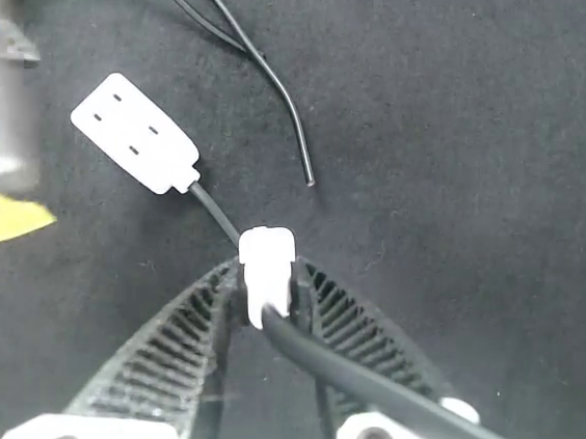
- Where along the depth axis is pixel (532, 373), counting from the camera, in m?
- Around 0.202 meters.
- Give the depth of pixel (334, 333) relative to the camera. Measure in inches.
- That's 4.1 inches.
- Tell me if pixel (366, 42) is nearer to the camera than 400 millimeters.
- yes
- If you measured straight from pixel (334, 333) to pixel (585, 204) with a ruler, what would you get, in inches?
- 6.7 inches
